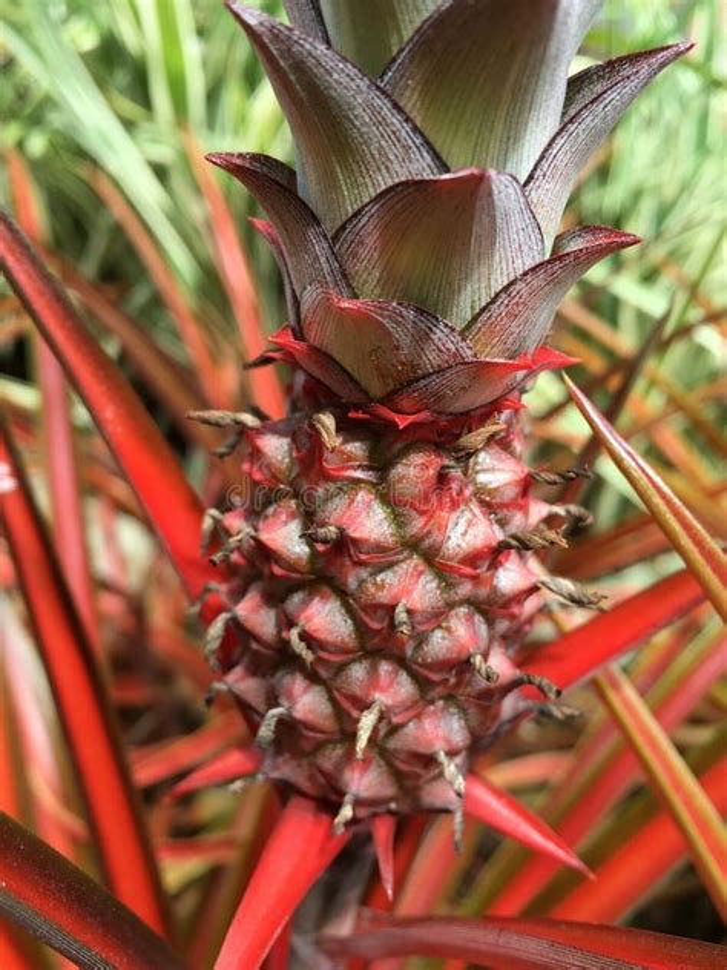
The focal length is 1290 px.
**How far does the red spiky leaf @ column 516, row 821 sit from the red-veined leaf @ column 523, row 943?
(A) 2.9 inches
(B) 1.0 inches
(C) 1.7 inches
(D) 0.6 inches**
C

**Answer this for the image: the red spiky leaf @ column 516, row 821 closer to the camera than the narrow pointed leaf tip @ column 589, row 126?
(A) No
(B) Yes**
A

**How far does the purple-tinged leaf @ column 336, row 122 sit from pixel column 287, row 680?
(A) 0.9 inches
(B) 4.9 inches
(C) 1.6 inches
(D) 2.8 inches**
B

